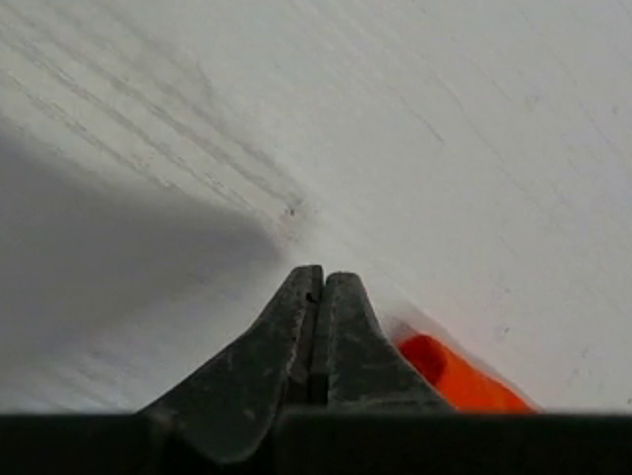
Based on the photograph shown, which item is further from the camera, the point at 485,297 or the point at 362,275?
the point at 485,297

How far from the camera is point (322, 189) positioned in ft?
0.54

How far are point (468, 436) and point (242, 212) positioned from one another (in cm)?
12.4

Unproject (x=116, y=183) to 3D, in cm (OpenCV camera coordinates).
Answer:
(-3.6, -1.0, 14.2)

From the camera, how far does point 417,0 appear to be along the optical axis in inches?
6.45

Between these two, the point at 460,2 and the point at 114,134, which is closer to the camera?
the point at 114,134

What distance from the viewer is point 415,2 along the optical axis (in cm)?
16.4

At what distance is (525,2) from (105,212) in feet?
0.36

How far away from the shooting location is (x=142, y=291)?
0.15 meters

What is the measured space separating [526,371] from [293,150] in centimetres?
10.0

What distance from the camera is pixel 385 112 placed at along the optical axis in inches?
6.57

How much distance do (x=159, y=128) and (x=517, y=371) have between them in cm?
12.2

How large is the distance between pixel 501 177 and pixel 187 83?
0.278ft

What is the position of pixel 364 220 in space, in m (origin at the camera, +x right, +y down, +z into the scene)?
(0.011, -0.004, 0.172)

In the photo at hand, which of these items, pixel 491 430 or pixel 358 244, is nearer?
pixel 491 430

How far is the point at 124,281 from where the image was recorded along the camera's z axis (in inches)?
5.79

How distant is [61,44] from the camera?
131mm

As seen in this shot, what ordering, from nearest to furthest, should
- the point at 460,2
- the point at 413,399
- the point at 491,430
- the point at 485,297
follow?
1. the point at 491,430
2. the point at 413,399
3. the point at 460,2
4. the point at 485,297

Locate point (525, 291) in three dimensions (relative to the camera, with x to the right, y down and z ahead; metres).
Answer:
(0.056, 0.014, 0.204)

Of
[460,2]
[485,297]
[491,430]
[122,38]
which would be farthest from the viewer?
[485,297]

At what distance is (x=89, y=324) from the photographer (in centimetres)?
14.6

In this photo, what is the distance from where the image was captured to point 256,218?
0.16 m

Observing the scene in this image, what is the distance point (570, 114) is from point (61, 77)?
12.7cm
